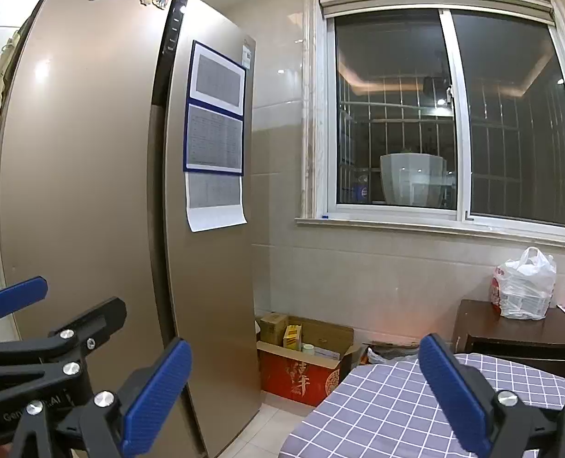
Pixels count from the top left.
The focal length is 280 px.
[INFO] lens-to-surface at 276,30 distance (millimetres): 1500
[INFO] the surface at 203,348 distance from viewpoint (millimetres): 896
[INFO] true distance the surface at 498,58 to the surface at 520,100 (millimetres): 268
[INFO] distance camera to the surface at 430,108 (millimetres): 1261
